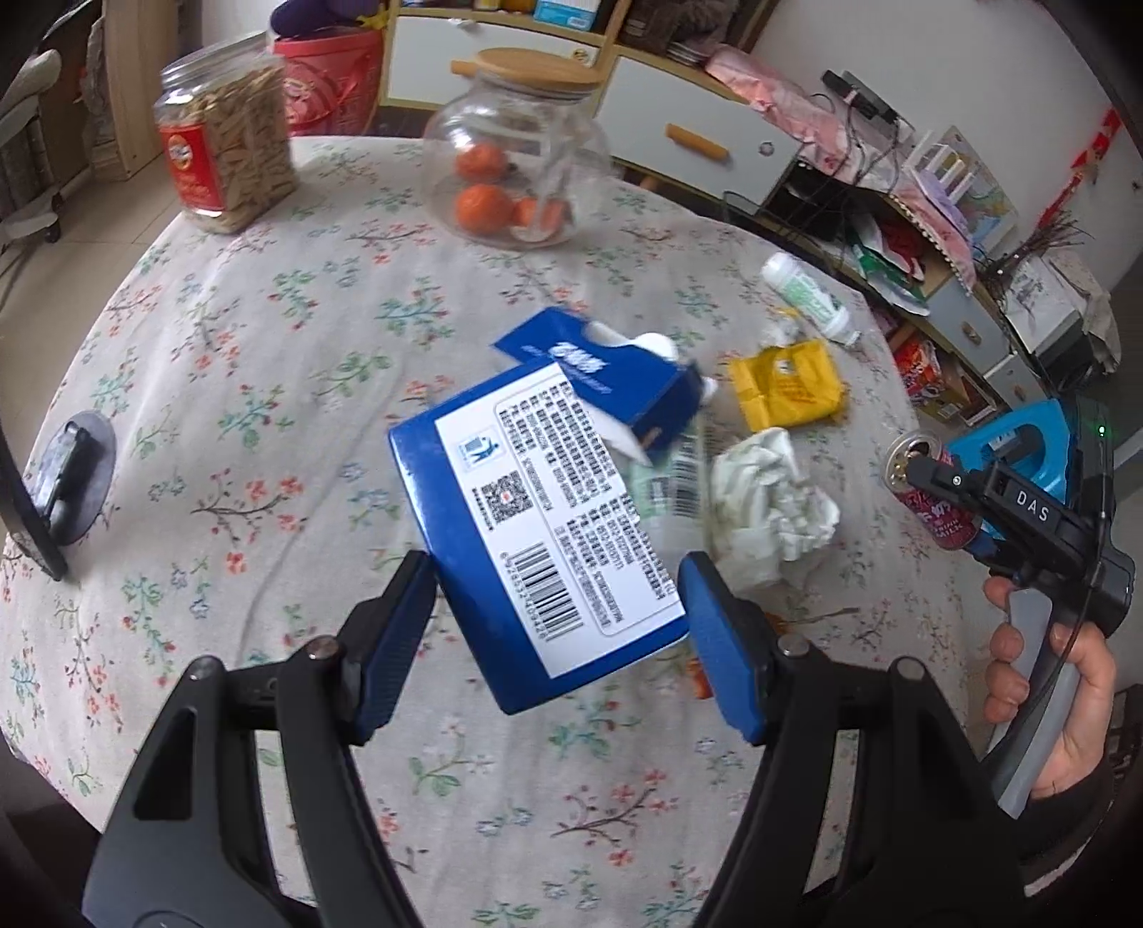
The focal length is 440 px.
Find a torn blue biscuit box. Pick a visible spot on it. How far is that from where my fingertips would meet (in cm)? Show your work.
Where the fingertips would meet: pixel (554, 564), depth ≈ 13.1 cm
Torn blue biscuit box: pixel (557, 587), depth ≈ 10.3 cm
Forward = object depth − fingertip depth = 10.3 − 13.1 = -2.8 cm
Right of the fingertips ≈ 0.1 cm
Down from the fingertips ≈ -0.1 cm
Distance = √(forward² + right² + down²) = √((-2.8)² + 0.1² + (-0.1)²) = 2.8 cm
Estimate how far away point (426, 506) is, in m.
0.11
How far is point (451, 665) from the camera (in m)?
0.16
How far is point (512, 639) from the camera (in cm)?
10.0
